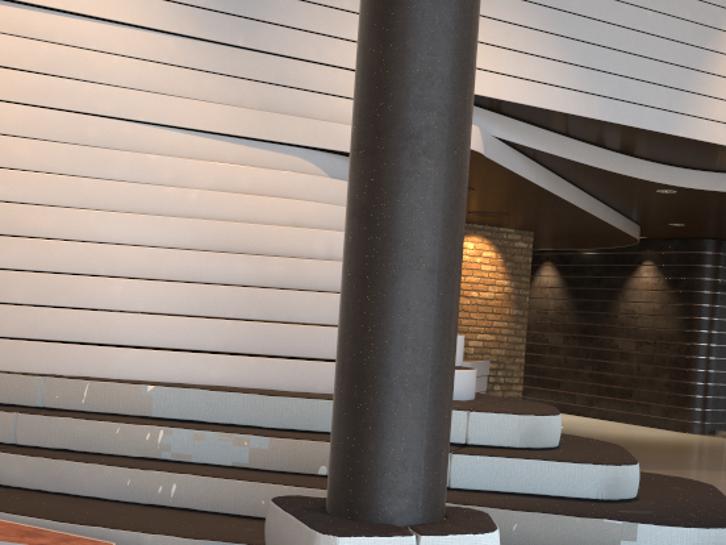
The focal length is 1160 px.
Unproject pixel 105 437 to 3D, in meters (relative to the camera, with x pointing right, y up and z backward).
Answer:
(-1.26, -0.81, -5.67)

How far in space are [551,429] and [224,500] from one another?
1.61m

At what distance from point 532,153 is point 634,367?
8192mm

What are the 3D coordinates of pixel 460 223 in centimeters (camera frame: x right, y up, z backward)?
(30, 15, -357)

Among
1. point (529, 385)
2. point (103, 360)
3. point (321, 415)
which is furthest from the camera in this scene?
point (529, 385)

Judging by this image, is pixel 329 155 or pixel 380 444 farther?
pixel 329 155

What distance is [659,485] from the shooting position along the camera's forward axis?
19.4ft

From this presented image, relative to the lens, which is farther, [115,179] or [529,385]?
[529,385]

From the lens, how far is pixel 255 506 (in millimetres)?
5192

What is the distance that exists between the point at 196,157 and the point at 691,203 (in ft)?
21.9

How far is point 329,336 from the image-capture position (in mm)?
6117

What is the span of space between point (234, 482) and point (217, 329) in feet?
3.69

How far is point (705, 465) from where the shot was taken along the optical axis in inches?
471

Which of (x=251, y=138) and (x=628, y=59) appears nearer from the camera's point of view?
(x=251, y=138)

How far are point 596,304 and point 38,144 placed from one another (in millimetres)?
12369

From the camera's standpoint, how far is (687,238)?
641 inches

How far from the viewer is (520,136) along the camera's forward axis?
349 inches

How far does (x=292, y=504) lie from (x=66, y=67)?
370 cm

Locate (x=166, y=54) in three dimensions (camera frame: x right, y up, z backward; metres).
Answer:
(-1.14, 1.26, -6.85)

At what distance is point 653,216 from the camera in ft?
44.4

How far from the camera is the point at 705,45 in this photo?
9.17m

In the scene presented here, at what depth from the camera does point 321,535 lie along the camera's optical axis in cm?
323

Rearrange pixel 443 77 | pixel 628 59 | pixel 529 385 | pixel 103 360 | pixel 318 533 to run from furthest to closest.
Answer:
pixel 529 385, pixel 628 59, pixel 103 360, pixel 443 77, pixel 318 533
